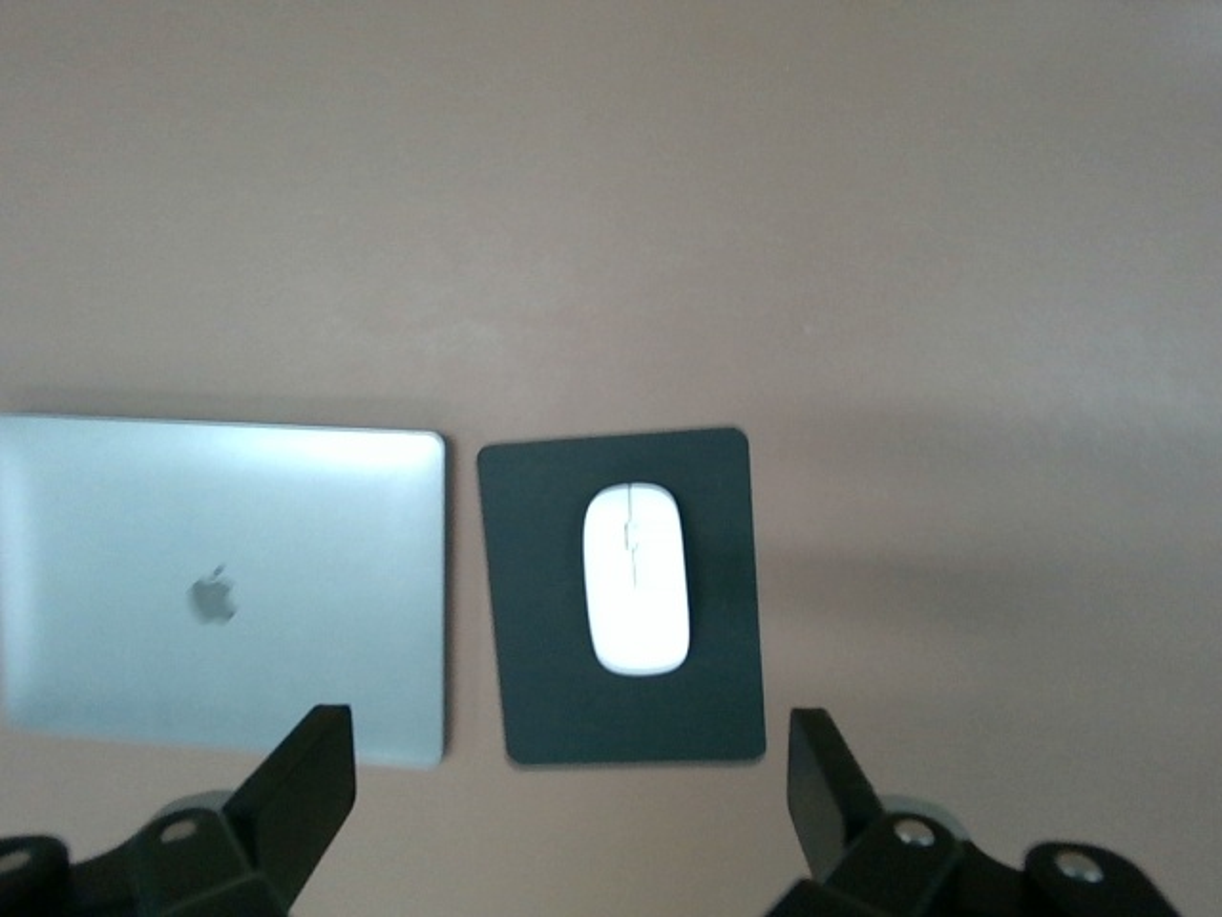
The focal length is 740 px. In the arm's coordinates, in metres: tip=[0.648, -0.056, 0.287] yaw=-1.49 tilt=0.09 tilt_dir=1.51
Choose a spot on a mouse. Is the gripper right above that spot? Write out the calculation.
Mouse: at (634, 530)
Where the gripper would land: (642, 540)
Error right in the picture ≈ -0.004 m
Error up in the picture ≈ 0.006 m
Picture right, in the arm's axes = (cos(yaw), sin(yaw)) = (cos(-1.49), sin(-1.49)) = (0.081, -0.997)
Picture up, in the arm's axes = (-sin(yaw), cos(yaw)) = (0.997, 0.081)
Move = error right * picture right + error up * picture up = -0.004 * (0.081, -0.997) + 0.006 * (0.997, 0.081) = (0.006, 0.004) m
Goal = tip + move = (0.648, -0.056) + (0.006, 0.004) = (0.654, -0.052) m
Distance to move = sqrt(0.006^2 + 0.004^2) = 0.007 m
Lined up (within 0.02 m)? 0.007 < 0.02, so yes
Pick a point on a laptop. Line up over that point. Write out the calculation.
Laptop: at (210, 581)
Where the gripper would land: (642, 540)
Error right in the picture ≈ -0.274 m
Error up in the picture ≈ -0.027 m
Picture right, in the arm's axes = (cos(yaw), sin(yaw)) = (cos(-1.49), sin(-1.49)) = (0.081, -0.997)
Picture up, in the arm's axes = (-sin(yaw), cos(yaw)) = (0.997, 0.081)
Move = error right * picture right + error up * picture up = -0.274 * (0.081, -0.997) + (-0.027) * (0.997, 0.081) = (-0.049, 0.271) m
Goal = tip + move = (0.648, -0.056) + (-0.049, 0.271) = (0.599, 0.215) m
Distance to move = sqrt((-0.049)^2 + 0.271^2) = 0.275 m
Lined up to begin with (within 0.02 m)? 0.275 >= 0.02, so no
